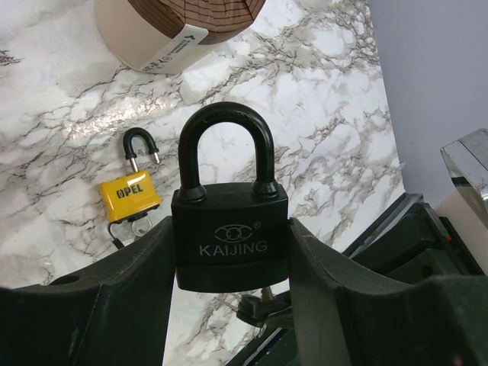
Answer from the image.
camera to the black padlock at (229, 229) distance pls 130 mm
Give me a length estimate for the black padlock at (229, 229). 85 mm
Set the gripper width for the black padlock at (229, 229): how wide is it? 52 mm
